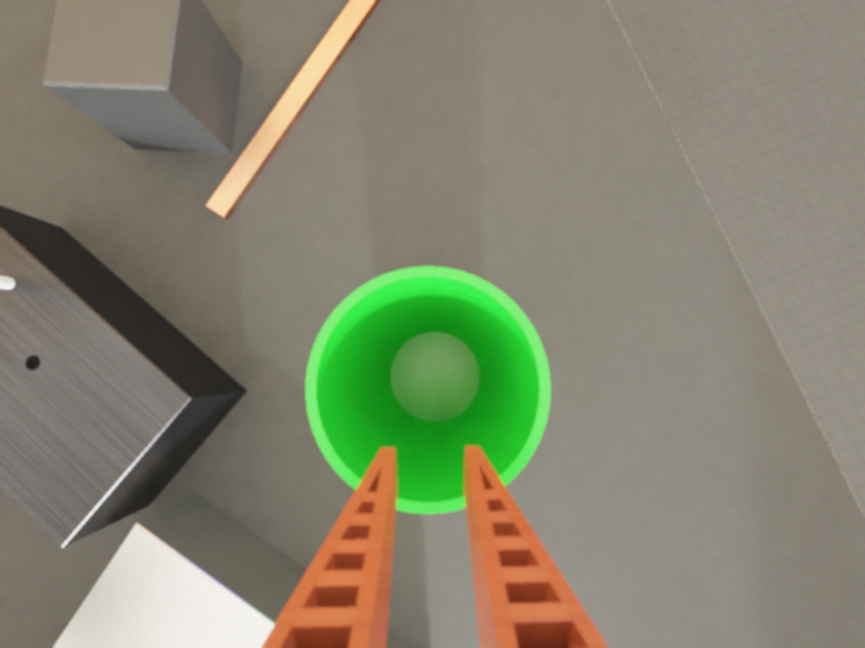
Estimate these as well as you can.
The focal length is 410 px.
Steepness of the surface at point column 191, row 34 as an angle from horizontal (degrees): 90
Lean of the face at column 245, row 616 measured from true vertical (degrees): 90
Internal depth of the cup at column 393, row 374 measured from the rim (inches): 4.1
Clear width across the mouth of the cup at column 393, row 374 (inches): 2.6
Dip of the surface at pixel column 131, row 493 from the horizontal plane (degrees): 90
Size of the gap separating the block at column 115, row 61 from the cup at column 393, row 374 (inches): 5.7
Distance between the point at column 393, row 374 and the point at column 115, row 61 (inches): 7.7
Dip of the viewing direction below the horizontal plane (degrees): 84
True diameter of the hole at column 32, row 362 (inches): 0.3
